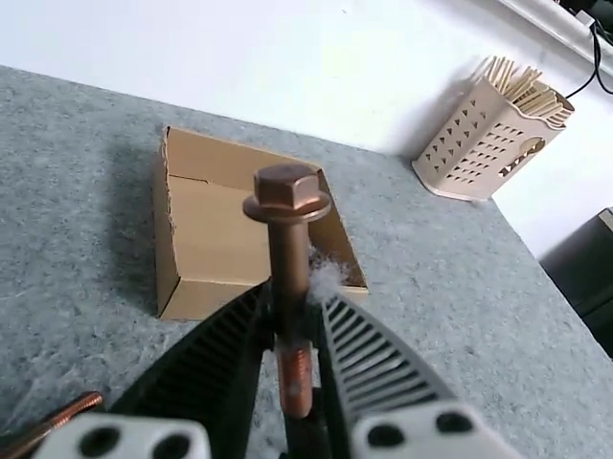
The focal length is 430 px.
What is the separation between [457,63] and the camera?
1.840 feet

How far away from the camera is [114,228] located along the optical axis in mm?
330

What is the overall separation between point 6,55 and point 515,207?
890 mm

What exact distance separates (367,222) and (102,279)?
0.989ft

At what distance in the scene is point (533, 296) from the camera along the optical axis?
0.580m

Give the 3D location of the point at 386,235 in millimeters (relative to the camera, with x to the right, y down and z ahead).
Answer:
(93, 8, 507)

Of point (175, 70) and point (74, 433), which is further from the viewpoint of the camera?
point (175, 70)

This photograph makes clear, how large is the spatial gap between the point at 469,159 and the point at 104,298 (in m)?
0.506

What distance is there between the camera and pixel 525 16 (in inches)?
20.06

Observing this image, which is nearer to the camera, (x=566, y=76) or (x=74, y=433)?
(x=74, y=433)

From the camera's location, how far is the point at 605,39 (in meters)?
0.585

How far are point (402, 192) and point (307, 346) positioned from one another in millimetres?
506

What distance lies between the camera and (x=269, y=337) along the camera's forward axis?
0.119m

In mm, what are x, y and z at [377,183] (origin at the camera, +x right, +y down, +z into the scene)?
(96, -62, 585)

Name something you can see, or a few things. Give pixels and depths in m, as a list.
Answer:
- beige perforated holder [493,129]: 0.573 m
- copper bolt [285,244]: 0.109 m

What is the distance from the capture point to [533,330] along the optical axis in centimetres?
52.3

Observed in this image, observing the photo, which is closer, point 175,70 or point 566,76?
point 175,70

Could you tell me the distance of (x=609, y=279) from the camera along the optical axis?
1.161 metres
